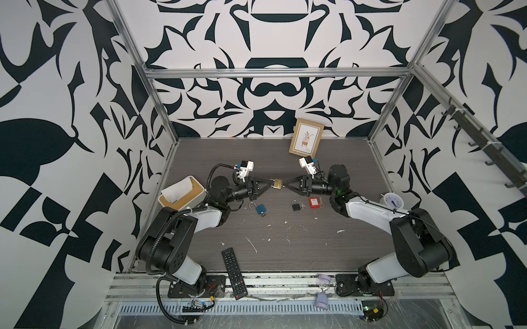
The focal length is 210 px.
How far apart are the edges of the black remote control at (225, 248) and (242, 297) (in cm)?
17.6
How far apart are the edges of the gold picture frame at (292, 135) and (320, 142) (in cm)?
15.1
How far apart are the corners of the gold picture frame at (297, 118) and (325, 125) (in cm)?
14.8
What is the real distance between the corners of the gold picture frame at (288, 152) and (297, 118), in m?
0.194
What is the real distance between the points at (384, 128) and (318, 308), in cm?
97.2
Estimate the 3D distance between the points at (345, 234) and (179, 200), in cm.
73.6
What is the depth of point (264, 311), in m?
0.713
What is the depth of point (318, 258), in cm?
82.5
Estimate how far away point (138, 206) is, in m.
0.936
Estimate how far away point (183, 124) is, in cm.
122.2
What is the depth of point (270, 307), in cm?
71.8
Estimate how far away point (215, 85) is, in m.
1.024
